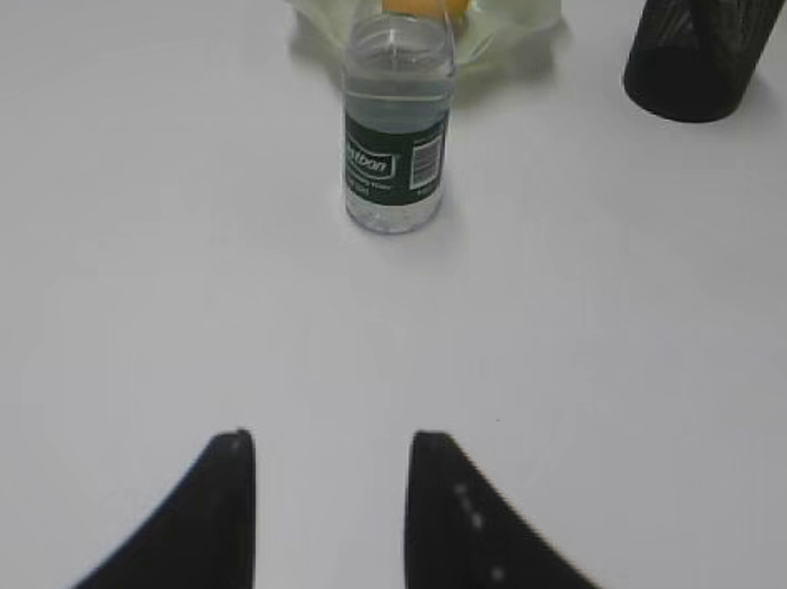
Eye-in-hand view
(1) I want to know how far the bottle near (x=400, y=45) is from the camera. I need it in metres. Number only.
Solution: 0.403
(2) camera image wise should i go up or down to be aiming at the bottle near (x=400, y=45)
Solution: up
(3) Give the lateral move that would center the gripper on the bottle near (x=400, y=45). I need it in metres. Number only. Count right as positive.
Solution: +0.040
